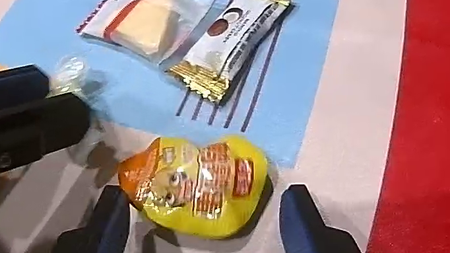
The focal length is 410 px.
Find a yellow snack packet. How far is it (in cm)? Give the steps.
Pixel: (196, 187)
Edges: (193, 144), (194, 235)
Apparent size = √((194 − 193)² + (235 − 144)²) = 91 px
Real size ≈ 2.9 cm
Distance = focal length × real size / apparent size = 410 × 2.9 / 91 = 13.1 cm
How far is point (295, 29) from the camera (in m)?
0.166
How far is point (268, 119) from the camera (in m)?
0.146
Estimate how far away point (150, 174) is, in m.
0.125
